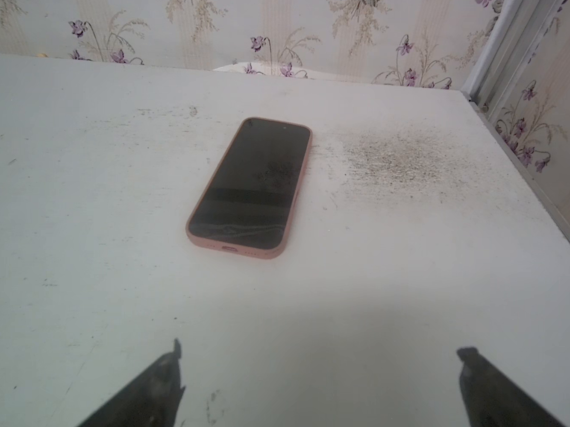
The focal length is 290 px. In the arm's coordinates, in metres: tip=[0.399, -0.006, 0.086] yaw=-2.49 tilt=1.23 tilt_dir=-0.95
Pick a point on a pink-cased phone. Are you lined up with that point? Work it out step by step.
Pink-cased phone: pixel (228, 247)
Going straight down, the gripper lands at: (302, 418)
Gap right in the picture ≈ -0.060 m
Gap up in the picture ≈ 0.096 m
Picture right, in the arm's axes = (cos(yaw), sin(yaw)) = (cos(-2.49), sin(-2.49)) = (-0.795, -0.606)
Picture up, in the arm's axes = (-sin(yaw), cos(yaw)) = (0.606, -0.795)
Move = gap right × picture right + gap up × picture up = -0.060 × (-0.795, -0.606) + 0.096 × (0.606, -0.795) = (0.106, -0.040) m
Target = tip + move = (0.399, -0.006) + (0.106, -0.040) = (0.505, -0.046) m
Length of the move = √(0.106² + (-0.040)²) = 0.113 m
Lined up (within 0.02 m)? 0.113 ≥ 0.02, so no
